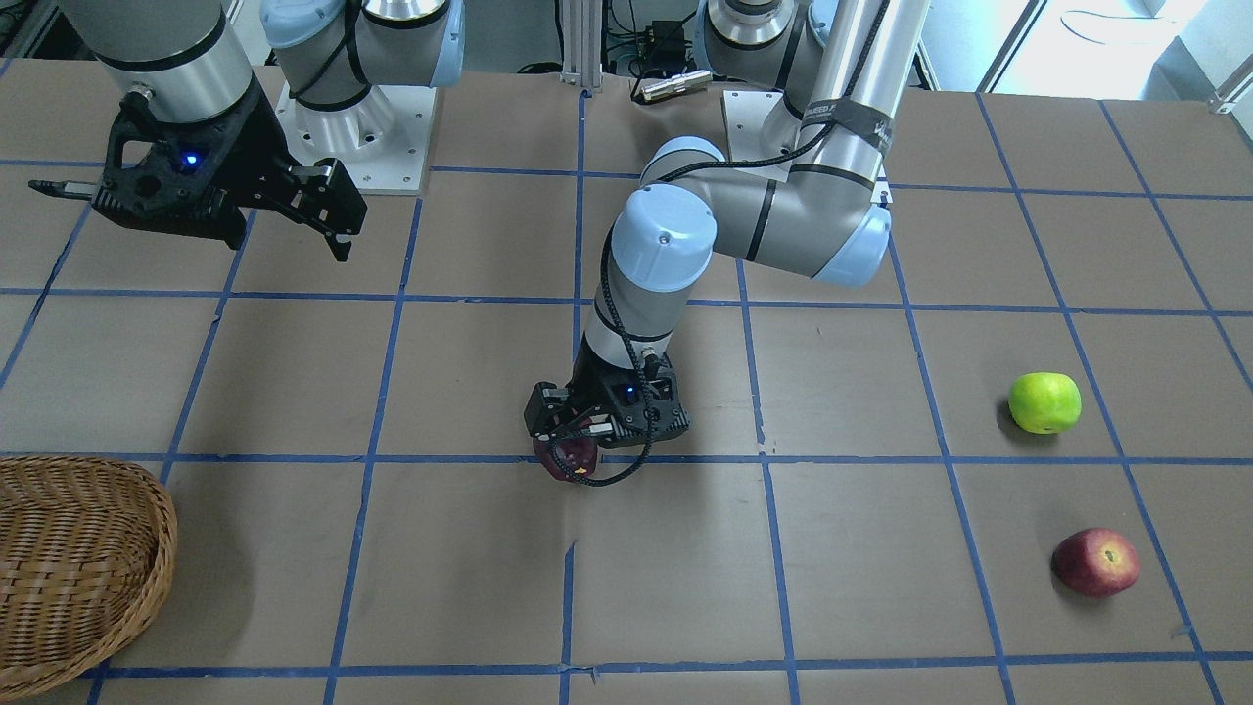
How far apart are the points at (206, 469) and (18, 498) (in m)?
0.185
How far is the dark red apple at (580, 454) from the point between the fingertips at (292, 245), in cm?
37.0
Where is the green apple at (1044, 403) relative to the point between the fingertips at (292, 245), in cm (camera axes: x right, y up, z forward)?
80.5, -15.4, 25.7
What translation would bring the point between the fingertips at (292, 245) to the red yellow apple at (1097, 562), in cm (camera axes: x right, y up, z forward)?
81.1, -32.4, 16.9
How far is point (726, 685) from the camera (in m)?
0.733
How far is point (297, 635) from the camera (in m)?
0.737
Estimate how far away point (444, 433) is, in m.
0.861
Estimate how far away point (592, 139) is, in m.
1.131
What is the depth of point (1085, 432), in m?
0.904
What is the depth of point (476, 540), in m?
0.798
